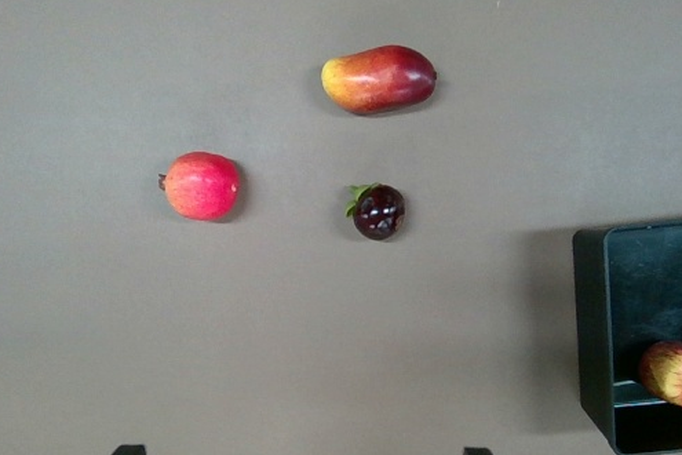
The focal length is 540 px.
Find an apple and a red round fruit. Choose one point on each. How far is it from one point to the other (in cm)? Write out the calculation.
Apple: pixel (681, 375), depth ≈ 57.5 cm
Red round fruit: pixel (204, 185), depth ≈ 56.6 cm
Difference across the image ≈ 55.3 cm
Depth difference = 57.5 − 56.6 = 0.9 cm
Total distance = √(difference across the image² + depth difference²) = √(55.3² + 0.9²) = 55.3 cm
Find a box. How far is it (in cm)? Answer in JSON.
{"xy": [602, 338], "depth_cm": 55.3}
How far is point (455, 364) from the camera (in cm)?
65.1
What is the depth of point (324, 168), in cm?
62.2
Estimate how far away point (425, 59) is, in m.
0.56
